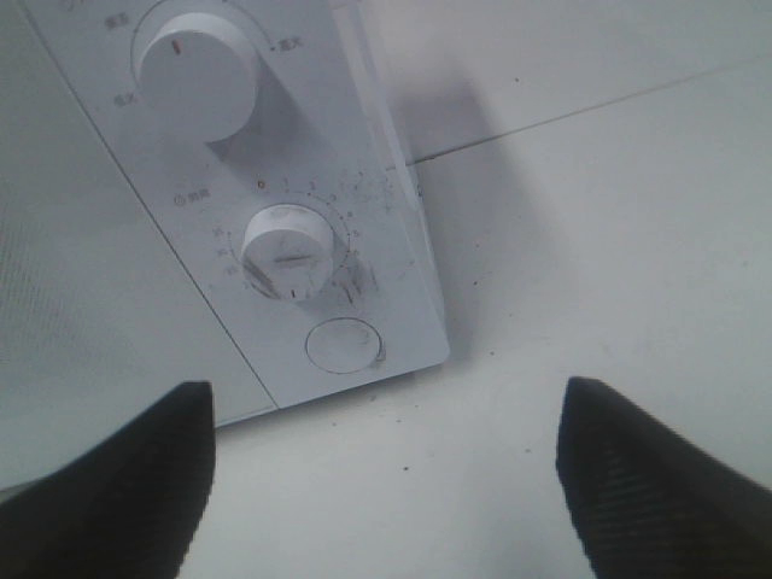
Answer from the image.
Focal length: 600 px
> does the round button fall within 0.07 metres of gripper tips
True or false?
false
